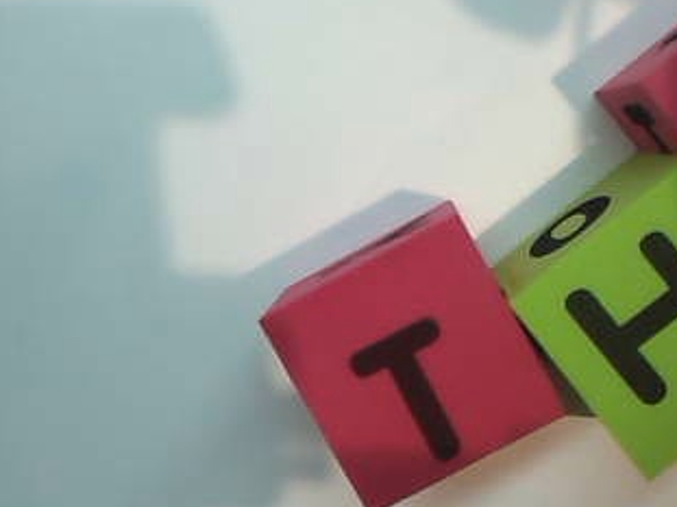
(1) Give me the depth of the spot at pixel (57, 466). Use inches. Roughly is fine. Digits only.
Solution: 11
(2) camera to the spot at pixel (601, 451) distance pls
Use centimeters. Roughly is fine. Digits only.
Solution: 26
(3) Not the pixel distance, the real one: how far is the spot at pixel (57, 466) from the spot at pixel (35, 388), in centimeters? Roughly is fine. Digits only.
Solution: 2
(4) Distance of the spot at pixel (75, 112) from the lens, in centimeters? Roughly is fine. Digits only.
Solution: 26
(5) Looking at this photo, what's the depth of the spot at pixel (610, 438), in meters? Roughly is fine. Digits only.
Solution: 0.26
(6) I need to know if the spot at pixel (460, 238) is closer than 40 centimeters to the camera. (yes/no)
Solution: yes
